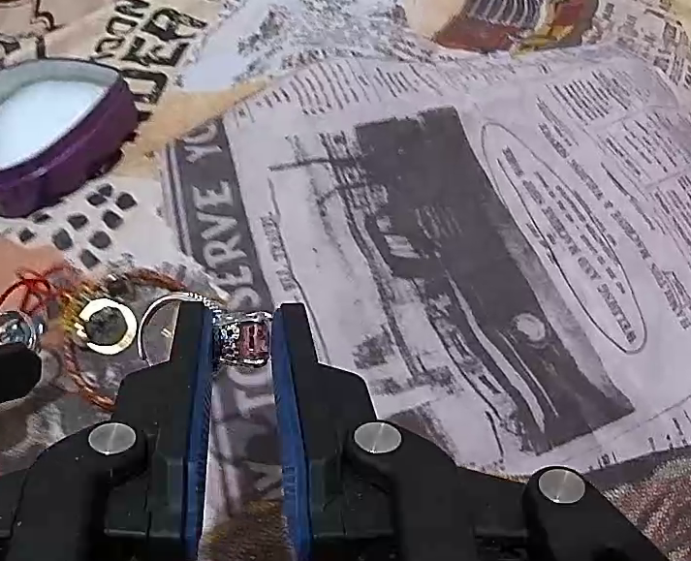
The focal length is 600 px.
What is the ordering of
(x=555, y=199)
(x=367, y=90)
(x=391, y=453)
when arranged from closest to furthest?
(x=391, y=453)
(x=555, y=199)
(x=367, y=90)

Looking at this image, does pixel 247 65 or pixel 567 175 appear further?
pixel 247 65

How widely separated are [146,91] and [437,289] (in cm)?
21.9

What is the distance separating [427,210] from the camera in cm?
25.0

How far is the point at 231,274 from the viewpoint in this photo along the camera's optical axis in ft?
0.709

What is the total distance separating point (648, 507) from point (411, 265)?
127mm

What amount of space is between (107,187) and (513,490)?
0.696ft

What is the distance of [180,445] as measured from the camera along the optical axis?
0.081 m

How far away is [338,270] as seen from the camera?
222 millimetres

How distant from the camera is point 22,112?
0.291 meters

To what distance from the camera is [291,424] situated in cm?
9.0

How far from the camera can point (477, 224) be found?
0.813 ft

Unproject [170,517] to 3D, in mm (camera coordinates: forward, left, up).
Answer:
(70, 21, -31)

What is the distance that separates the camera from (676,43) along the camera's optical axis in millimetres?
373

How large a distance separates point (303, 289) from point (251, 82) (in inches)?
6.15

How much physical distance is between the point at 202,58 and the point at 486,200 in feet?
0.666

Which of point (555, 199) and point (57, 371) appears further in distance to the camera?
point (555, 199)

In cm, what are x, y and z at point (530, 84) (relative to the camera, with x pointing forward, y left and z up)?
(30.4, -10.4, 10.1)

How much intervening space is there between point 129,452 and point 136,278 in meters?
0.146

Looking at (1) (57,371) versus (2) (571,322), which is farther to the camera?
(2) (571,322)

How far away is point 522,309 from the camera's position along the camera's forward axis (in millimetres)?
222

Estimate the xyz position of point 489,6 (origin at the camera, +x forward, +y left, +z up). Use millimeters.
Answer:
(408, -116, 198)

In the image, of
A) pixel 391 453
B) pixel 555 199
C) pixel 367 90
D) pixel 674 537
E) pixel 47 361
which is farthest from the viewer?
pixel 367 90
